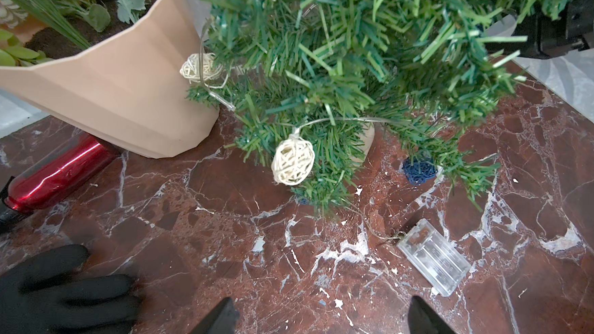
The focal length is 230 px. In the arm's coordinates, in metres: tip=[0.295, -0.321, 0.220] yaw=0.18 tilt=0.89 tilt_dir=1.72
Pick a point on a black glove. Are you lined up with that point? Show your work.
Black glove: at (60, 318)
Spot straight below the gripper: (312, 296)
Offset right in the picture: about -0.274 m
Offset up in the picture: about -0.019 m
Picture right, in the arm's axes = (cos(yaw), sin(yaw)) = (cos(0.18), sin(0.18)) = (0.984, 0.179)
Picture up, in the arm's axes = (-sin(yaw), cos(yaw)) = (-0.179, 0.984)
Move = offset right * picture right + offset up * picture up = -0.274 * (0.984, 0.179) + (-0.019) * (-0.179, 0.984) = (-0.266, -0.068) m
Goal = tip + move = (0.295, -0.321) + (-0.266, -0.068) = (0.029, -0.389) m
Length of the move = sqrt((-0.266)^2 + (-0.068)^2) = 0.275 m
Lined up (within 0.02 m)? 0.275 >= 0.02, so no
